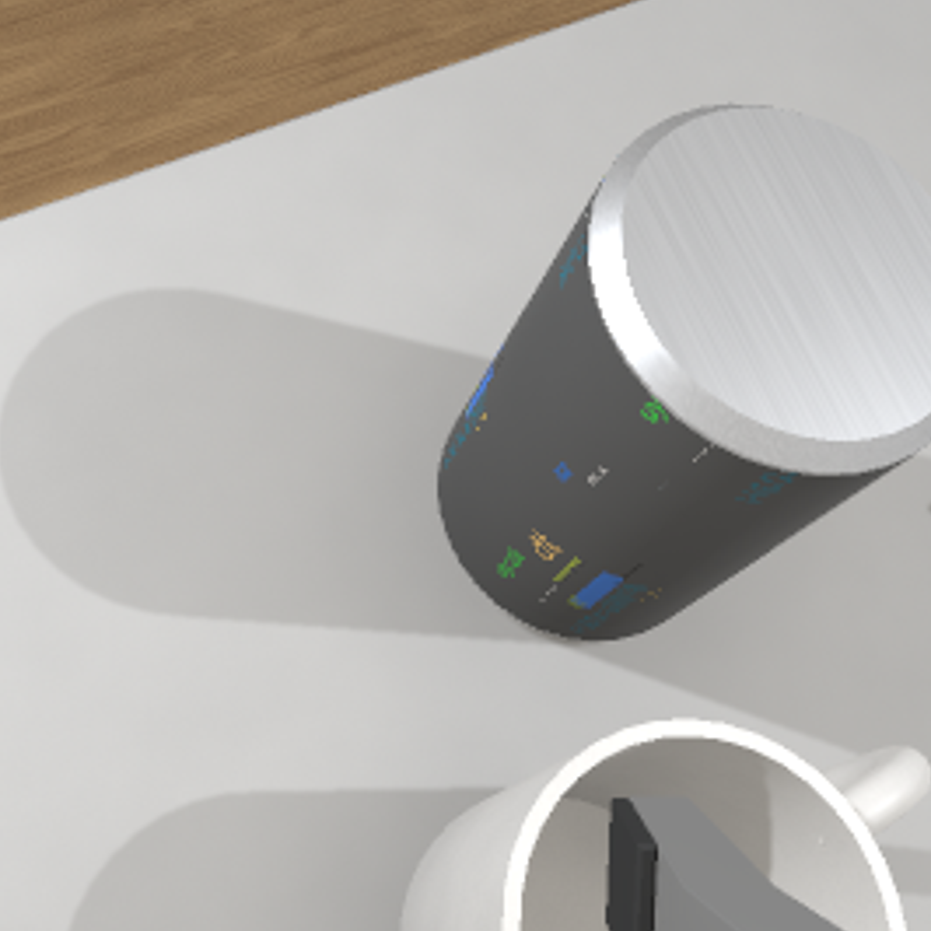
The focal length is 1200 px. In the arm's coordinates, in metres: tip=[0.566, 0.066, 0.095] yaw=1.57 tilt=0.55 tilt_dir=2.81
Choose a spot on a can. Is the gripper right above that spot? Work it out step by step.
Can: at (708, 369)
Where the gripper would land: (201, 918)
Offset right in the image ≈ 0.071 m
Offset up in the image ≈ 0.082 m
Image right, in the arm's axes = (cos(yaw), sin(yaw)) = (cos(1.57), sin(1.57)) = (0.001, 1.000)
Image up, in the arm's axes = (-sin(yaw), cos(yaw)) = (-1.000, 0.001)
Move = offset right * image right + offset up * image up = 0.071 * (0.001, 1.000) + 0.082 * (-1.000, 0.001) = (-0.082, 0.071) m
Goal = tip + move = (0.566, 0.066) + (-0.082, 0.071) = (0.484, 0.137) m
Distance to move = sqrt((-0.082)^2 + 0.071^2) = 0.108 m
Lined up (within 0.02 m)? 0.108 >= 0.02, so no
